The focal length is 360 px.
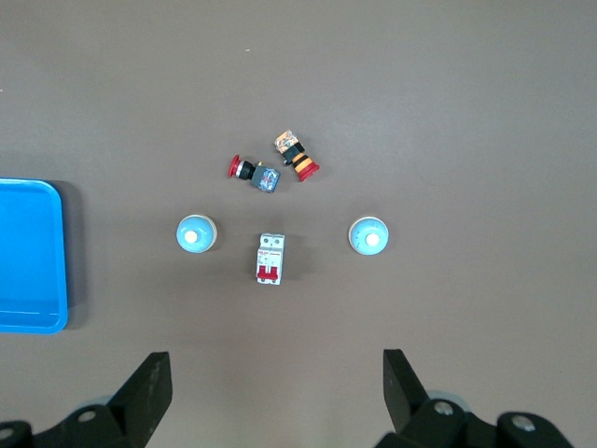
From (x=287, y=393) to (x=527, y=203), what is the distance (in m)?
0.526

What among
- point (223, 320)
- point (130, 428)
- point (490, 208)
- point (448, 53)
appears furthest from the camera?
point (223, 320)

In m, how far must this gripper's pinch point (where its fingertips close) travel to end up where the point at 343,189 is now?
0.452

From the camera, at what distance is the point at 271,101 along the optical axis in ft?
1.879

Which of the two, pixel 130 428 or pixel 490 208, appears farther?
pixel 490 208

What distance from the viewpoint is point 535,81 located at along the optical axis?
557 millimetres

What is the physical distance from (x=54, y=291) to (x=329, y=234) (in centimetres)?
49.2

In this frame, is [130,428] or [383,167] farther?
[383,167]

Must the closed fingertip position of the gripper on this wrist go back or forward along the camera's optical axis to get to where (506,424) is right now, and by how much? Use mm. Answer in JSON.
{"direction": "back", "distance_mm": 68}

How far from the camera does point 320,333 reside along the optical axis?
0.632m

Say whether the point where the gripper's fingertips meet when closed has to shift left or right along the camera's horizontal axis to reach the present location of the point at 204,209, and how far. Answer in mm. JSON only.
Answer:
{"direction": "left", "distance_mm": 149}

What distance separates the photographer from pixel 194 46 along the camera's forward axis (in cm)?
56.3

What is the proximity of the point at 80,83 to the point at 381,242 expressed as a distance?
54.3cm

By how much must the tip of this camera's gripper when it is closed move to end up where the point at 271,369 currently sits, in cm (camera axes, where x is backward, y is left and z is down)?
(-48.1, 4.1, 19.8)

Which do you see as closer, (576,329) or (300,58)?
(300,58)

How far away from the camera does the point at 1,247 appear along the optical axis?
61.8 centimetres

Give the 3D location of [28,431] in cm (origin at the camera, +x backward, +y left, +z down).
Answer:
(-10.0, 7.5, 5.7)

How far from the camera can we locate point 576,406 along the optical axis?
640 mm

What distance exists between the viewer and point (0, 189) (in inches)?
23.63

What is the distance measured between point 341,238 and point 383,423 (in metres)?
0.354

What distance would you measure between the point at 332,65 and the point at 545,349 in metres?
0.604

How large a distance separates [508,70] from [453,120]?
11.1 centimetres

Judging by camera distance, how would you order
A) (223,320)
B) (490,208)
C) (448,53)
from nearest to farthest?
(448,53), (490,208), (223,320)

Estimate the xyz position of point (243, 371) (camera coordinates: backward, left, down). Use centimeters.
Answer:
(-64.7, 10.2, 26.2)

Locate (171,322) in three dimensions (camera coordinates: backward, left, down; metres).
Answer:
(-0.636, 0.229, 0.171)

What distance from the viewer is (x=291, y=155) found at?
0.559m

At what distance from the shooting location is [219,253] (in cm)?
61.4
